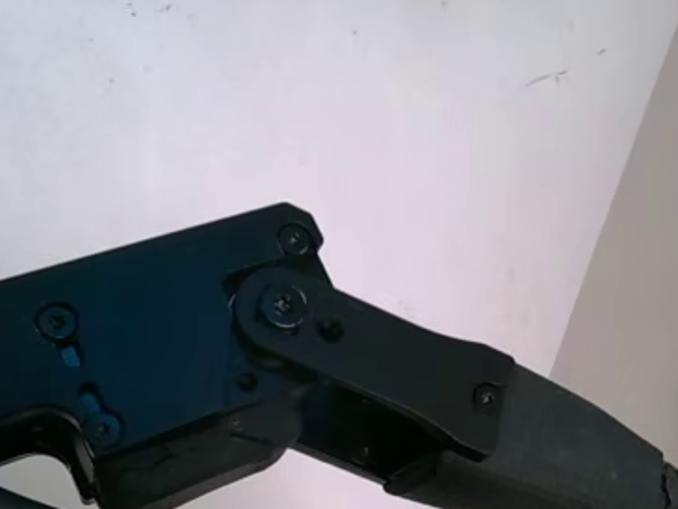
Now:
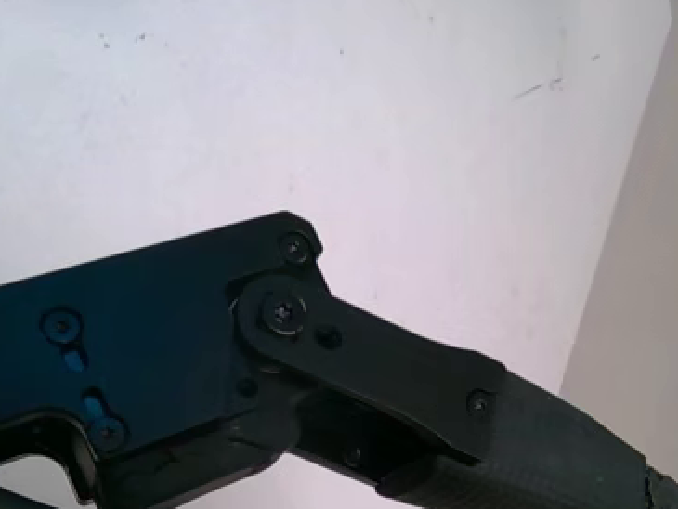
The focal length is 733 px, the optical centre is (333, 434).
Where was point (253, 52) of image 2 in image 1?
[257, 38]
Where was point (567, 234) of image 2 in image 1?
[565, 226]
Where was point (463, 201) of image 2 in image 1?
[461, 190]
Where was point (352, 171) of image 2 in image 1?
[351, 158]
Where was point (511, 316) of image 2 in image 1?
[505, 306]
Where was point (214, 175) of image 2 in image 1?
[214, 158]
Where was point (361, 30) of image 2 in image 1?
[366, 18]
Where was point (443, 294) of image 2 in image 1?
[437, 282]
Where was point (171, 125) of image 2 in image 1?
[174, 107]
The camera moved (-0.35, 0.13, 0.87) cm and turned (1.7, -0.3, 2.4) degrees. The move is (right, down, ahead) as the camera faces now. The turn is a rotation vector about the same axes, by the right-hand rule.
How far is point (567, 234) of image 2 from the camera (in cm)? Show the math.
Match in image 1: (565, 226)
Lens distortion: small
Without the rotation = (565, 226) rotated by (-1.7, 0.3, -2.4) degrees = (559, 239)
Disparity in x = 559 - 567 = -8 px, too small to triangulate
Depth ≈ 55.5 cm
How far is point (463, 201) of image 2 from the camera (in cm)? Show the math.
Match in image 1: (461, 190)
Lens distortion: small
Without the rotation = (461, 190) rotated by (-1.7, 0.3, -2.4) degrees = (454, 209)
Disparity in x = 454 - 463 = -9 px, too small to triangulate
Depth ≈ 41.5 cm
